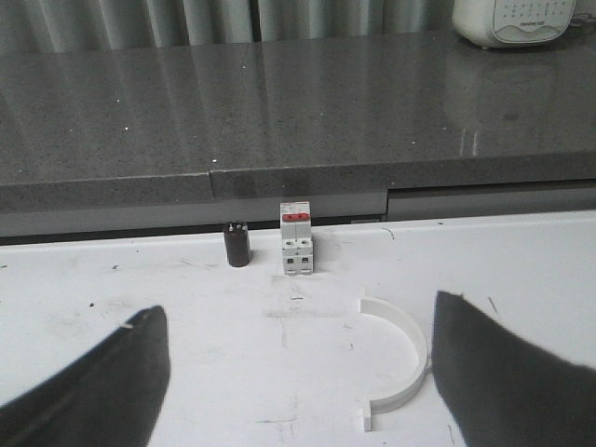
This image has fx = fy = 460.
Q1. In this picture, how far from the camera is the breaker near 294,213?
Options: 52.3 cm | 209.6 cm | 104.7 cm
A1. 52.3 cm

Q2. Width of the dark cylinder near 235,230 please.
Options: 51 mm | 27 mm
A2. 27 mm

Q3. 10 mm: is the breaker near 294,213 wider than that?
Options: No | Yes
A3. Yes

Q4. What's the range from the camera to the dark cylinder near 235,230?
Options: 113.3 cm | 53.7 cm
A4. 53.7 cm

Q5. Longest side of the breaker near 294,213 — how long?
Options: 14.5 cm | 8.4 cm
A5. 8.4 cm

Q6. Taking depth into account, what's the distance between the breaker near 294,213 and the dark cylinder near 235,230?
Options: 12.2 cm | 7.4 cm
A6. 7.4 cm

